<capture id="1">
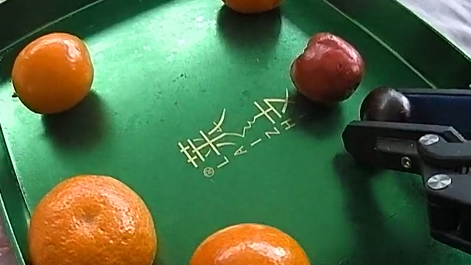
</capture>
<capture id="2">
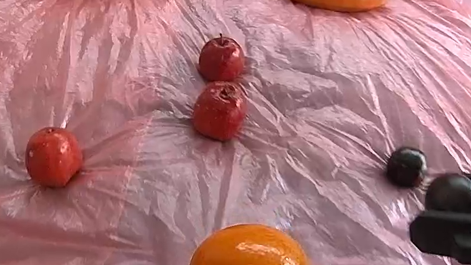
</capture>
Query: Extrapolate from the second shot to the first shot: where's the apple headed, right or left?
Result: right
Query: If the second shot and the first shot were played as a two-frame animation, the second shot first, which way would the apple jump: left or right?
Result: right
